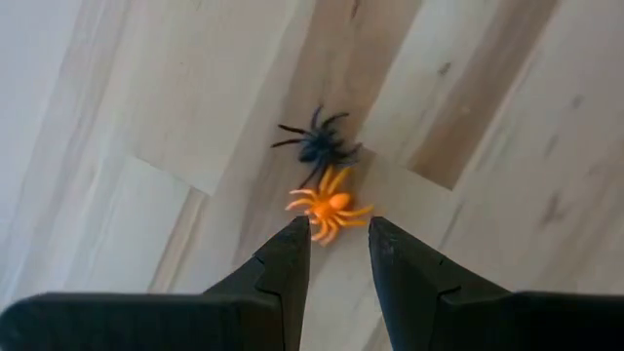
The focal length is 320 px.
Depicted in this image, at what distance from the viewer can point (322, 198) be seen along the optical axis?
0.130m

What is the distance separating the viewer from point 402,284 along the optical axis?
0.253 ft

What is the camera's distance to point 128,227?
0.468 ft

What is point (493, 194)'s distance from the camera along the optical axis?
0.123m

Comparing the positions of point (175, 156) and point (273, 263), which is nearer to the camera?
point (273, 263)

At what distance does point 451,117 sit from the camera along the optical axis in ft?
0.398

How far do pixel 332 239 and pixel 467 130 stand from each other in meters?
0.069

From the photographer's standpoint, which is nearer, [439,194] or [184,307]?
[184,307]

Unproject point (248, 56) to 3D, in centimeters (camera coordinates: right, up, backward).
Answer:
(-2.7, 4.9, -12.7)

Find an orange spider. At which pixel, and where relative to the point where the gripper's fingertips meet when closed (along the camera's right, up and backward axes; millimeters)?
(331,207), offset (-3, 7, -19)

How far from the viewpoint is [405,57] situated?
0.395ft

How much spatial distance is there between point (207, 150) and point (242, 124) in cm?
1.9

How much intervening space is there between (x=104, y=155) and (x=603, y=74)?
0.662ft

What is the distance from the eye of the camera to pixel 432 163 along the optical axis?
0.125m

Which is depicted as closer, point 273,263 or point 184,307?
point 184,307

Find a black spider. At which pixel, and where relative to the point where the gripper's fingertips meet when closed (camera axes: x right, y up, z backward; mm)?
(317, 145), offset (-9, 32, -19)

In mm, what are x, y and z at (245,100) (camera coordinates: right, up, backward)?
(-28, 32, -129)

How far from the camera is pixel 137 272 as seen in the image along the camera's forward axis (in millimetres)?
145

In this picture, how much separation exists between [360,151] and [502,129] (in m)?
0.055
